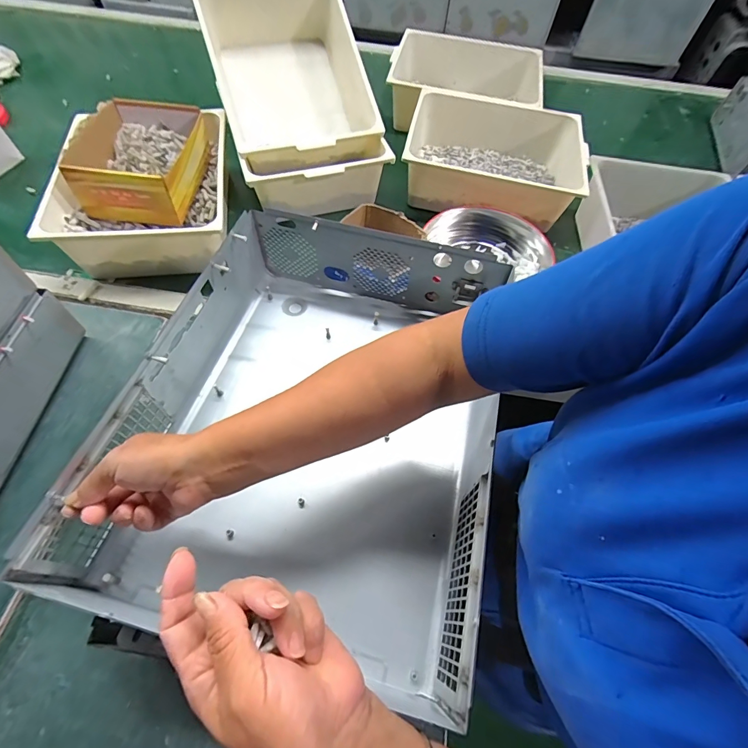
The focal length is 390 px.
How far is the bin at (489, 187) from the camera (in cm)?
85.0
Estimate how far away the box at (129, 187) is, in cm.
72.2
